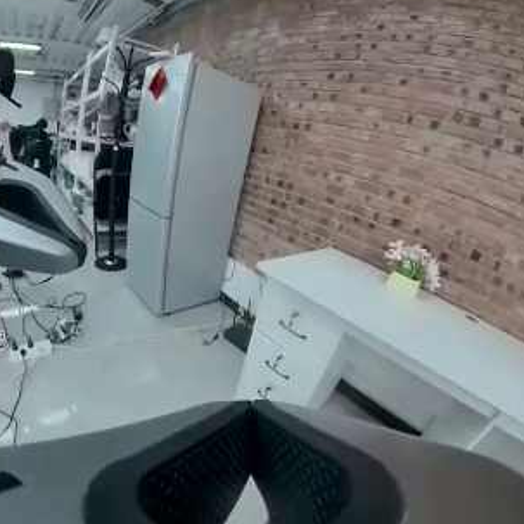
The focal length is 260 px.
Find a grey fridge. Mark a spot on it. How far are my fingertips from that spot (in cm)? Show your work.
Where the fingertips would meet: pixel (240, 397), depth ≈ 10.7 cm
Grey fridge: pixel (189, 191), depth ≈ 143.5 cm
Ahead = object depth − fingertip depth = 143.5 − 10.7 = 132.8 cm
Right of the fingertips ≈ -37.5 cm
Down from the fingertips ≈ -53.0 cm
Distance = √(ahead² + right² + down²) = √(132.8² + (-37.5)² + (-53.0)²) = 147.8 cm
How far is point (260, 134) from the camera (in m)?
1.62
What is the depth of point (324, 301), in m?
0.78
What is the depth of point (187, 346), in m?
1.53
